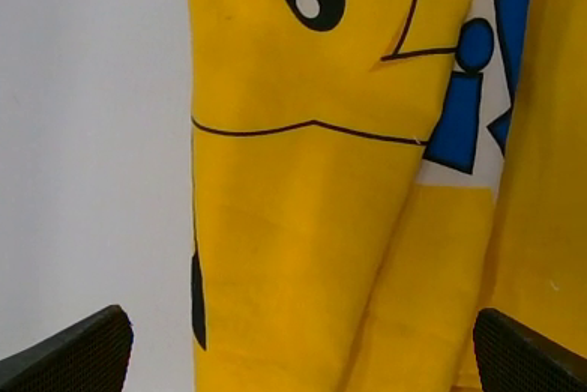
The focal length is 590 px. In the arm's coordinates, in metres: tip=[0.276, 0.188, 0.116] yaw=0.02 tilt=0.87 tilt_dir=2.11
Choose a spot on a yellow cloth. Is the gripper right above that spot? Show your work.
Yellow cloth: at (349, 262)
Where the gripper would land: (406, 269)
Offset right in the image: about -0.020 m
Offset up in the image: about 0.002 m
Image right, in the arm's axes = (cos(yaw), sin(yaw)) = (cos(0.02), sin(0.02)) = (1.000, 0.020)
Image up, in the arm's axes = (-sin(yaw), cos(yaw)) = (-0.020, 1.000)
Move = offset right * image right + offset up * image up = -0.020 * (1.000, 0.020) + 0.002 * (-0.020, 1.000) = (-0.020, 0.002) m
Target = tip + move = (0.276, 0.188) + (-0.020, 0.002) = (0.256, 0.190) m
Length of the move = sqrt((-0.020)^2 + 0.002^2) = 0.02010 m
Lined up (within 0.02 m)? 0.02010 >= 0.02, so no
